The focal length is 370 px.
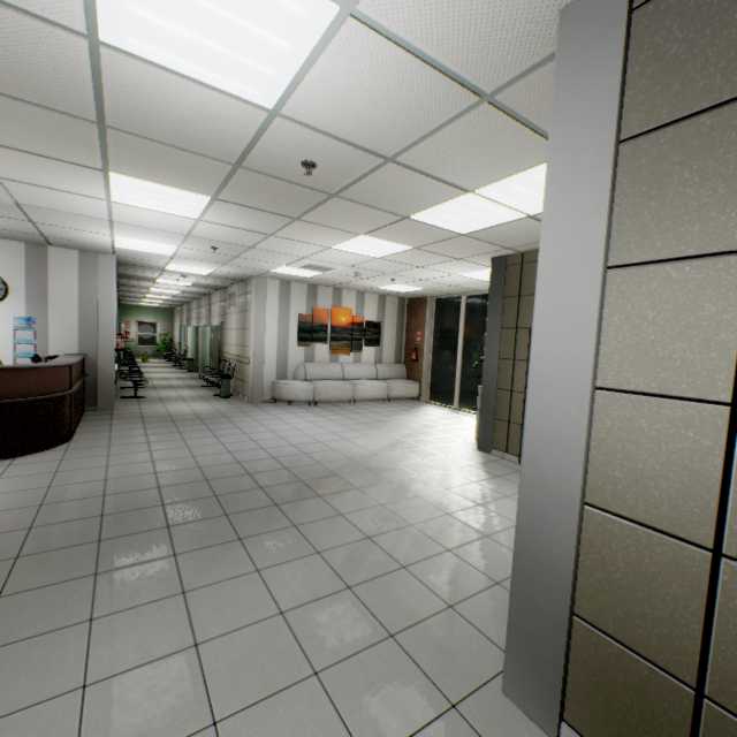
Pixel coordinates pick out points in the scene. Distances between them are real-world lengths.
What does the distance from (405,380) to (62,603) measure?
32.4 ft

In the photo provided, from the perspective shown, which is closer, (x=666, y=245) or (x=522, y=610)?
(x=666, y=245)

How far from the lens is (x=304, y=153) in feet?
10.1

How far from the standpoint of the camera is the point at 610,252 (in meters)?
1.51

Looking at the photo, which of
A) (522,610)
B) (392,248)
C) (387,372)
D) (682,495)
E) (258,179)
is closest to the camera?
(682,495)

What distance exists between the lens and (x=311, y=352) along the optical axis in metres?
10.5

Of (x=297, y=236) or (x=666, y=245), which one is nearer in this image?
(x=666, y=245)

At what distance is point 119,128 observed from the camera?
284cm

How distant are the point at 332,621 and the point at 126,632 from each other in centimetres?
119

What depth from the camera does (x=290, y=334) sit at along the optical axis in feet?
33.1

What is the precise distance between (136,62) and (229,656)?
3.40m

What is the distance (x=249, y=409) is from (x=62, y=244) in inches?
190

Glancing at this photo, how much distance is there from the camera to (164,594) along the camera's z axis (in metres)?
2.46

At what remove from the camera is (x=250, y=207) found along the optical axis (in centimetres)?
446

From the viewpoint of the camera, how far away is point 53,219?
17.6 ft

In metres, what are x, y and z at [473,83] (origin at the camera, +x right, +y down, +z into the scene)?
(0.62, -1.66, 2.15)

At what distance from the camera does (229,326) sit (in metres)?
11.8

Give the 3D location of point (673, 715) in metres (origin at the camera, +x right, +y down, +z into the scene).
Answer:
(1.10, 1.25, 1.33)

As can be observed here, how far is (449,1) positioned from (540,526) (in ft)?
7.96

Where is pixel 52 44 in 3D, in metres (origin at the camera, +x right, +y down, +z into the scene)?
(-1.74, -1.79, 2.03)

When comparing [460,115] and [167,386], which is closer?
[460,115]

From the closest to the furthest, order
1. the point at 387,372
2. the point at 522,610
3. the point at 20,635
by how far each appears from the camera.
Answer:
the point at 522,610
the point at 20,635
the point at 387,372

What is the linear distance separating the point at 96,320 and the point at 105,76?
6849 millimetres
